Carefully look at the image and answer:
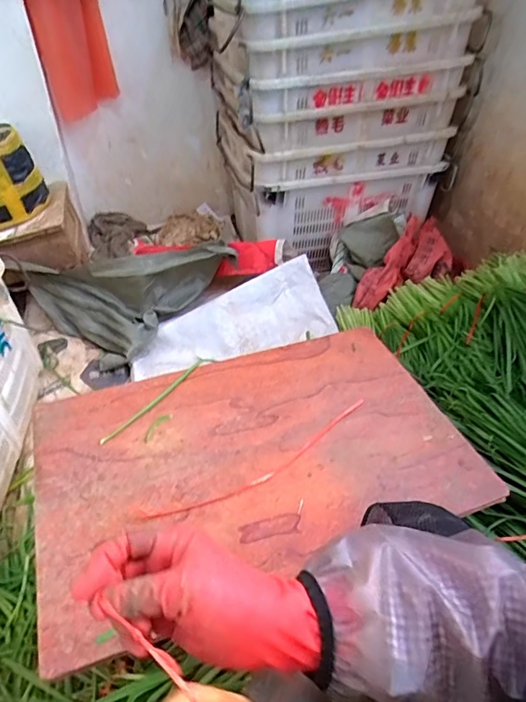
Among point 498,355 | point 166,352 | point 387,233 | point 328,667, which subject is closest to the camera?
point 328,667

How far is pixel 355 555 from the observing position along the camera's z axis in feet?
1.12

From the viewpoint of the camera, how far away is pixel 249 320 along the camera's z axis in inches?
55.18

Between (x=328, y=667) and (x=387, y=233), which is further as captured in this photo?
(x=387, y=233)

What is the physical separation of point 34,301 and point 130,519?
3.719 feet

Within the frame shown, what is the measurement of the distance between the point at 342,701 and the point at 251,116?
1.39m

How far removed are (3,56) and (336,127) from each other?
3.394 ft

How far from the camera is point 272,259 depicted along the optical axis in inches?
58.88

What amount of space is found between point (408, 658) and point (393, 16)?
64.92 inches

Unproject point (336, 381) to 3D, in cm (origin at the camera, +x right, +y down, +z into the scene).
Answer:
(12.5, 5.2, 79.9)

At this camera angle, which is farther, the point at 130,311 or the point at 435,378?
the point at 130,311

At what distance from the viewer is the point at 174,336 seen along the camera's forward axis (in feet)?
4.57

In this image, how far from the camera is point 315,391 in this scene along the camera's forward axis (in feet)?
2.55

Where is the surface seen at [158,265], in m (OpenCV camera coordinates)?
(-0.311, -0.255, 1.393)

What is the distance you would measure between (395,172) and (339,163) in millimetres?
219

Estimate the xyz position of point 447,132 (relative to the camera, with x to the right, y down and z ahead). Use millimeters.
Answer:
(638, -755, 1611)

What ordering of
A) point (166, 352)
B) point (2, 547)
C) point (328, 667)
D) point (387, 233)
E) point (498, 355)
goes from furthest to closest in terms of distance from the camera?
point (387, 233) → point (166, 352) → point (498, 355) → point (2, 547) → point (328, 667)

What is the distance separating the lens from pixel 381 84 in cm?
149.7

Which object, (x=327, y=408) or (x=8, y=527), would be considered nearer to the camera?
(x=327, y=408)

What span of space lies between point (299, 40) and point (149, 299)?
865 mm

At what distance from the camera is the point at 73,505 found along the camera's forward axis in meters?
0.61

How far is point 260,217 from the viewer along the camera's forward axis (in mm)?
1585

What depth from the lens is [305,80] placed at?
139.1 centimetres
